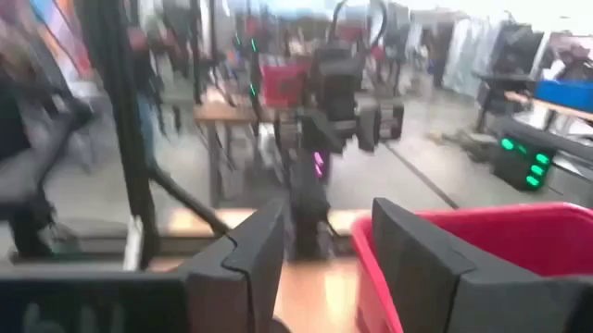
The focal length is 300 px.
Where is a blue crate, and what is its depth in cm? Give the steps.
Pixel: (569, 93)
Edge pixels: (563, 105), (567, 81)
Size in pixels = sqrt((567 - 563)^2 + (105 - 81)^2) = 24 px
Actual size ≈ 20.4 cm
Depth = focal length * actual size / size in pixels = 300 * 20.4 / 24 = 255.0 cm
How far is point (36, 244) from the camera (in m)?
0.656
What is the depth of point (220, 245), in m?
0.069
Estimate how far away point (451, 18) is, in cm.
446.7
